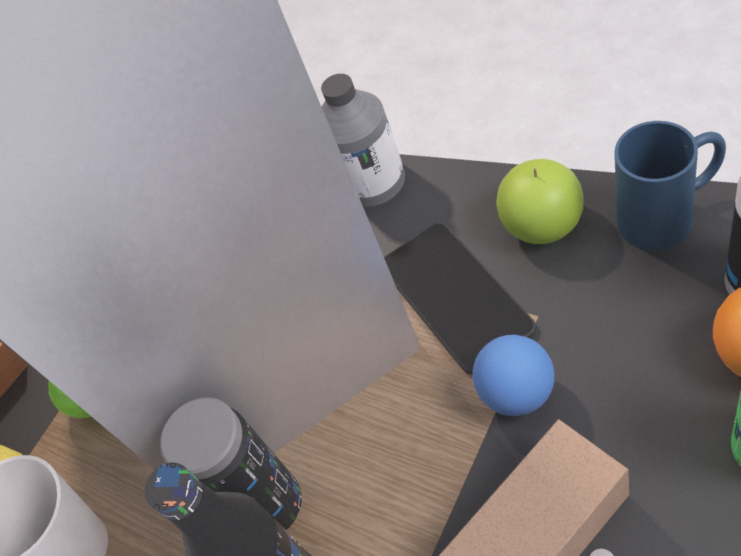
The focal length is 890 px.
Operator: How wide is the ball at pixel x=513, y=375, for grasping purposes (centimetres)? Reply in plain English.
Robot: My estimate is 6.5 cm.
